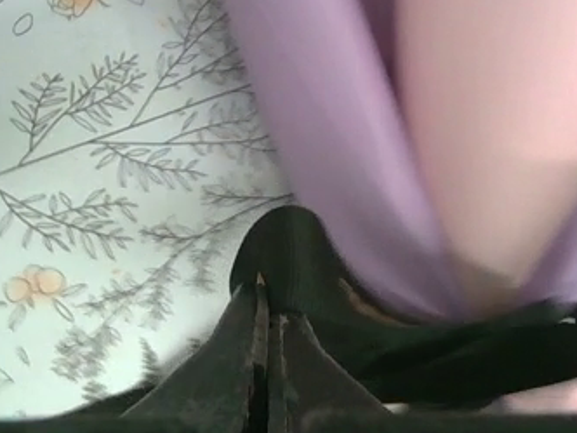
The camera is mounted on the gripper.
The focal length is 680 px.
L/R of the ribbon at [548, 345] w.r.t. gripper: Right
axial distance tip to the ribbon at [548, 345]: 0.041m
